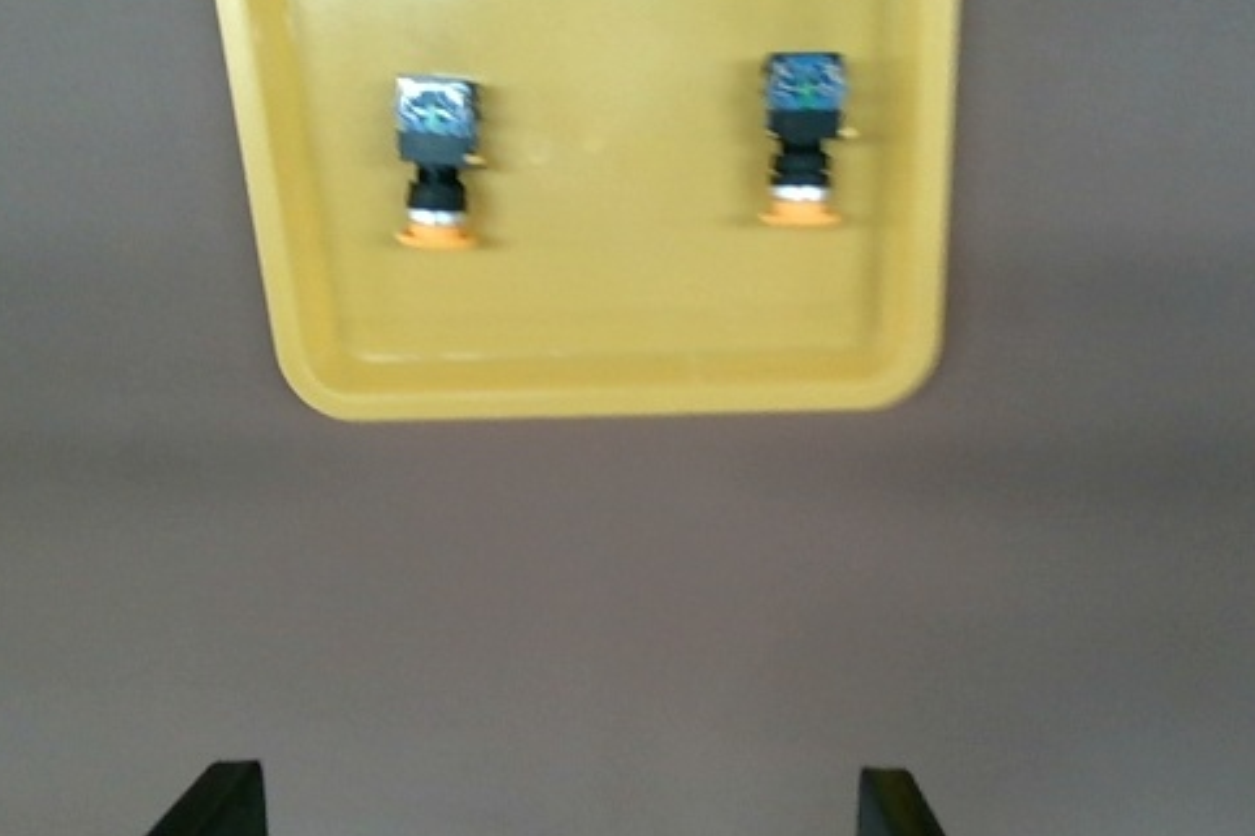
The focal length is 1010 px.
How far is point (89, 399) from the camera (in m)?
0.56
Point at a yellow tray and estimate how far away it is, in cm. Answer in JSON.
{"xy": [607, 326], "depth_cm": 53.2}
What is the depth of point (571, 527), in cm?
57.1
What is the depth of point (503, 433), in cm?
55.5
